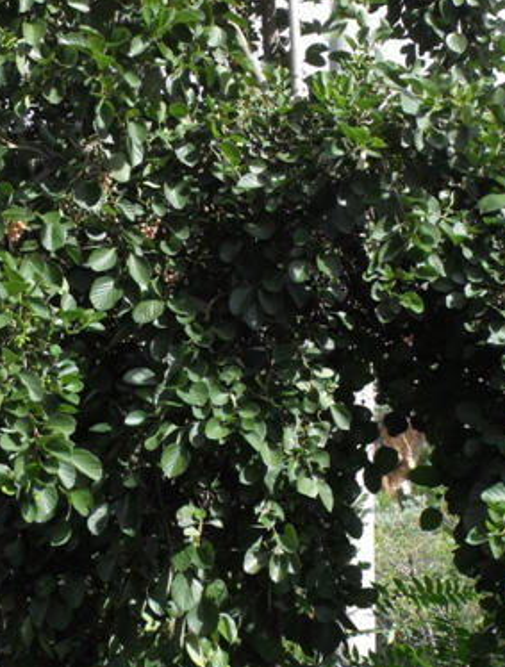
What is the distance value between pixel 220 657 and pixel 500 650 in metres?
0.82

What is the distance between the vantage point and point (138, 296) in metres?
3.16

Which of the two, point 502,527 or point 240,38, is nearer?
point 502,527

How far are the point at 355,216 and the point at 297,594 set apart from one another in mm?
1098

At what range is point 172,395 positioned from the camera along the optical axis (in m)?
3.10

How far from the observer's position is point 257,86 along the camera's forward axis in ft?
12.2

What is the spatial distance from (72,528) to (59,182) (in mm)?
977

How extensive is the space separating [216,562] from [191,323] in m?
0.68

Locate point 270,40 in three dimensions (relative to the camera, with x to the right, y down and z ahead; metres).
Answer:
(0.07, -1.12, 4.54)

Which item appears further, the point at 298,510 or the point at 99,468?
the point at 298,510

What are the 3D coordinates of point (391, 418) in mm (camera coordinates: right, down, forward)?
(416, 250, 3722)

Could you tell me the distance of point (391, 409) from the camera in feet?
12.5

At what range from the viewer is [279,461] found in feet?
10.2

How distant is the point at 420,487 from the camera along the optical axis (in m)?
3.83

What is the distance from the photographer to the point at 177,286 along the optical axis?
343cm

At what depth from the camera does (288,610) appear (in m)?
3.54

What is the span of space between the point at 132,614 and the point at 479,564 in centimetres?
91

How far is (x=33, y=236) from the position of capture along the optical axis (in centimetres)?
312

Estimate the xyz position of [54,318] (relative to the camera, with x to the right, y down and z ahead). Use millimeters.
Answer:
(-480, -36, 2901)

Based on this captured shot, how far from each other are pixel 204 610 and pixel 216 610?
3 cm
